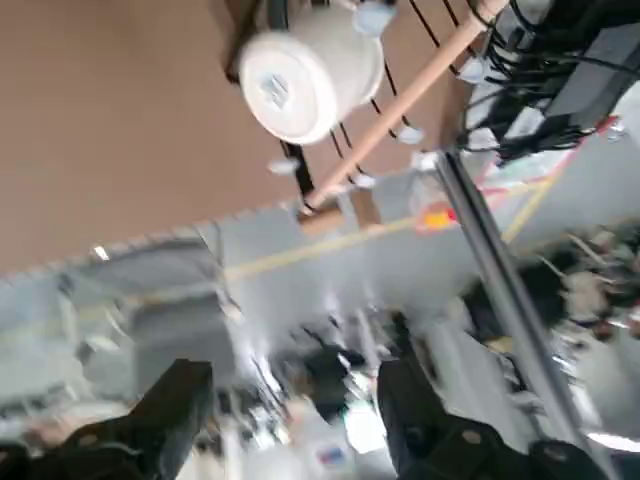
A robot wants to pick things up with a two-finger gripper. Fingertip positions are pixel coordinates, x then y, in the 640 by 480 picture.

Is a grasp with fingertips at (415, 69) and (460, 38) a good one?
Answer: No

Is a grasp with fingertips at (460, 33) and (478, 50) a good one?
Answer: Yes

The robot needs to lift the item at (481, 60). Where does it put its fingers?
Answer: [[437, 68], [485, 32]]

